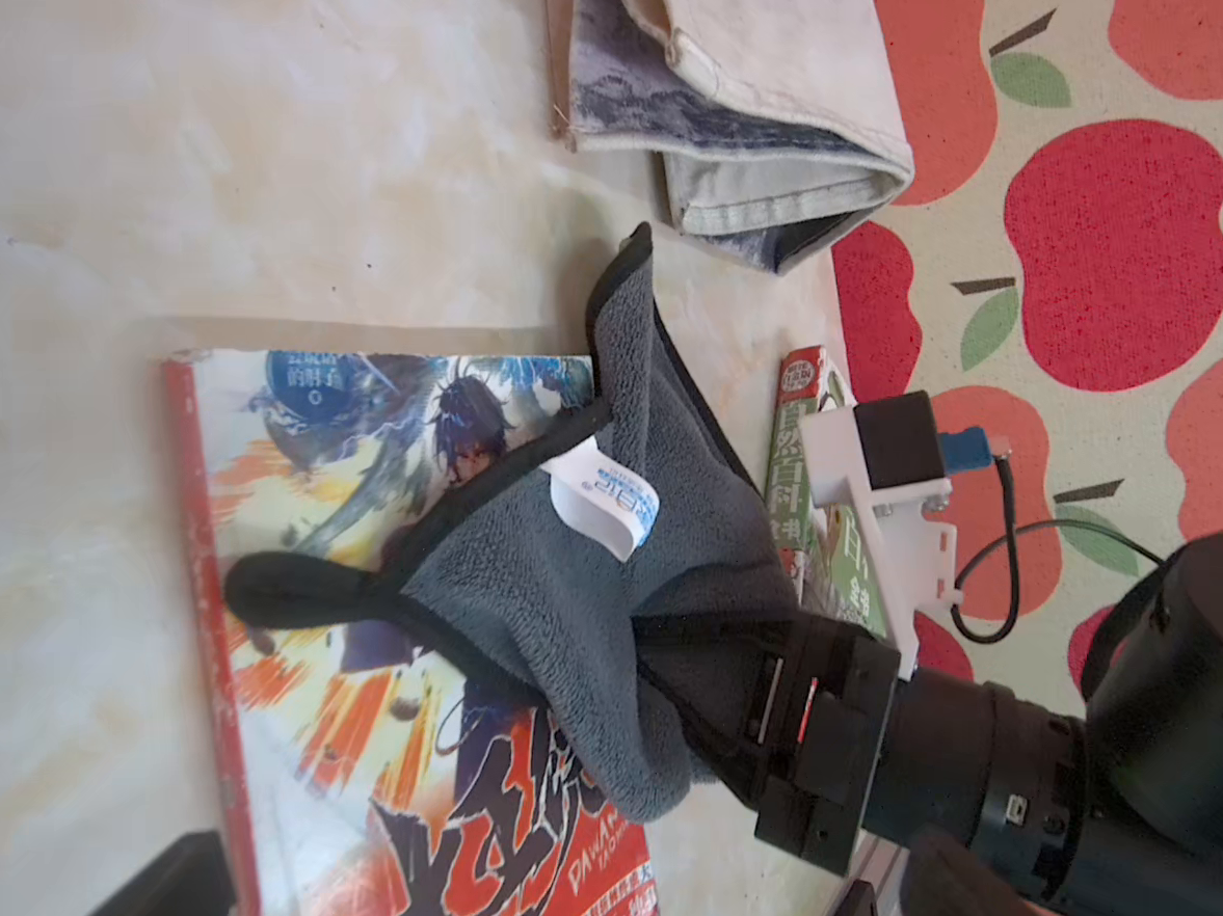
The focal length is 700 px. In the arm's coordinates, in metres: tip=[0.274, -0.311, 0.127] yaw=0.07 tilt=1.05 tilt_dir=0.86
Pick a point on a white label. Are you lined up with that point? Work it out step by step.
White label: at (605, 503)
Going straight down, the gripper lands at: (193, 758)
Error right in the image ≈ 0.115 m
Error up in the image ≈ 0.067 m
Image right, in the arm's axes = (cos(yaw), sin(yaw)) = (cos(0.07), sin(0.07)) = (0.998, 0.070)
Image up, in the arm's axes = (-sin(yaw), cos(yaw)) = (-0.070, 0.998)
Move = error right × image right + error up × image up = 0.115 × (0.998, 0.070) + 0.067 × (-0.070, 0.998) = (0.110, 0.075) m
New position = tip + move = (0.274, -0.311) + (0.110, 0.075) = (0.384, -0.236) m
Distance to move = √(0.110² + 0.075²) = 0.133 m
Lined up (within 0.02 m)? 0.133 ≥ 0.02, so no
